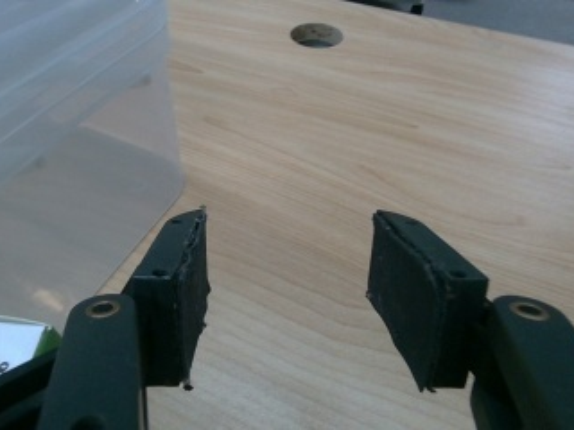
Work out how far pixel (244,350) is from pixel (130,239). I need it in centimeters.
8.3 centimeters
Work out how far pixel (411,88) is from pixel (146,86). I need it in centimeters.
22.5 centimeters
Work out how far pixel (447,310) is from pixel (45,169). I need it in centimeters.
13.3 centimeters
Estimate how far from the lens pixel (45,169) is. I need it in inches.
I'd say 5.2 inches.
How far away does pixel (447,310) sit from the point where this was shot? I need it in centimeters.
That's 7.3 centimeters.
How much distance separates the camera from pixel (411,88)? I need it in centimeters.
Its depth is about 31.8 centimeters.
